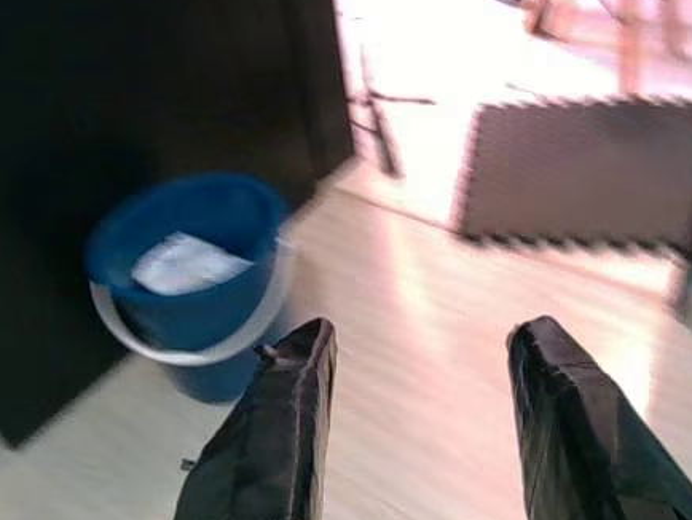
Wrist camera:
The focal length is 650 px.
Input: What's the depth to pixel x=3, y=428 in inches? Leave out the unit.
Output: 37.4
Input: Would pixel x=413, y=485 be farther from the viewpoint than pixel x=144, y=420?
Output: No
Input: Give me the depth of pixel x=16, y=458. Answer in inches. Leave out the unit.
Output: 38.3
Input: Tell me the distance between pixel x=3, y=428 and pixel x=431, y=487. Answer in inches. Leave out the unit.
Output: 24.6
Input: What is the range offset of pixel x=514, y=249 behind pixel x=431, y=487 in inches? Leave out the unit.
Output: 14.0
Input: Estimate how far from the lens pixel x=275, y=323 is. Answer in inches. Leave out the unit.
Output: 38.5
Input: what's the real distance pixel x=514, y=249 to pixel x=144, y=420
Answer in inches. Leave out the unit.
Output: 28.1
